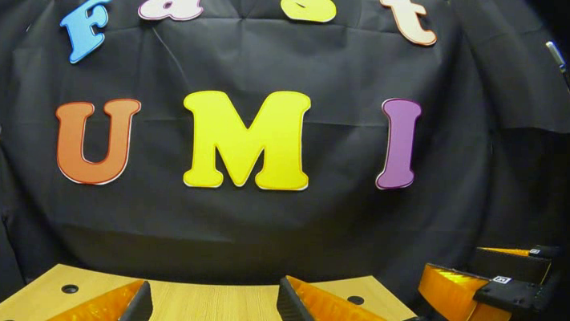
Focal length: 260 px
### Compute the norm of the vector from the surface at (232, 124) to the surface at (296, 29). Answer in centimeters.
~26.8 cm

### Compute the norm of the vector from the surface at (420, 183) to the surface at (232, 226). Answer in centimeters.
~44.0 cm

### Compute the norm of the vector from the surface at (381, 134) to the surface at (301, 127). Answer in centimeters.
~17.5 cm

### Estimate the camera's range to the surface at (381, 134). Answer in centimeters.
~51.2 cm

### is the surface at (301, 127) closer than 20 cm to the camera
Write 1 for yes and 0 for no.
0

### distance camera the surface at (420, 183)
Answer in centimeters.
~54.8 cm

